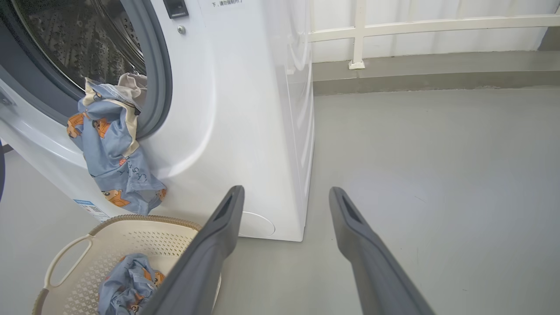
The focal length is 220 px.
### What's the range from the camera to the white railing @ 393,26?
approximately 822 millimetres

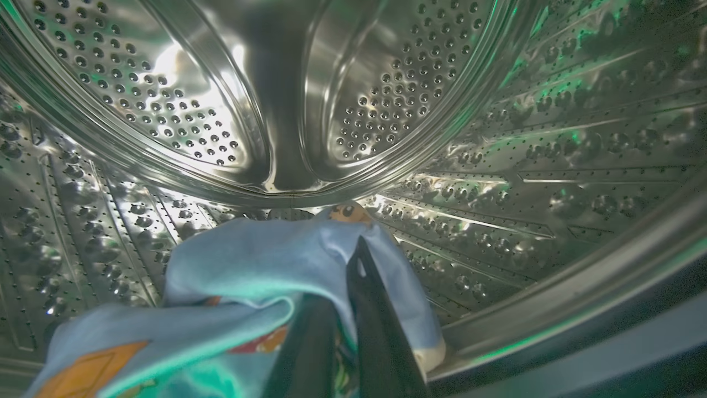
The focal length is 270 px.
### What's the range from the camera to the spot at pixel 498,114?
approximately 251 millimetres

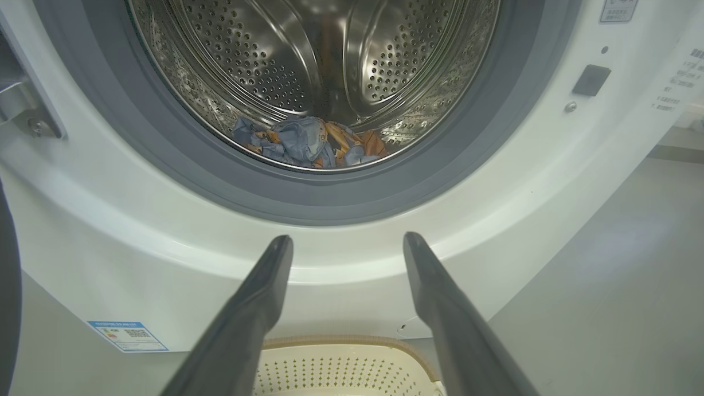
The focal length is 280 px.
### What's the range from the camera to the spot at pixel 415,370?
approximately 362 millimetres

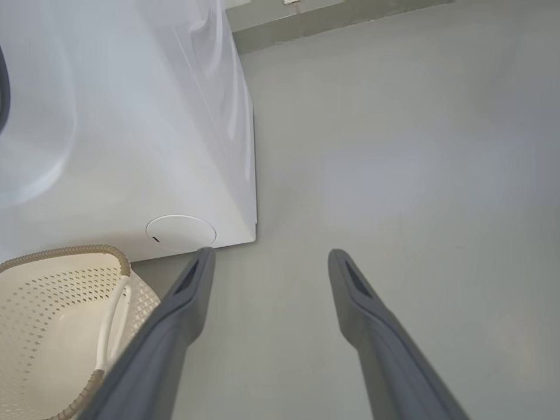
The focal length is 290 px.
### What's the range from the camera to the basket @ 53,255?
approximately 404 millimetres

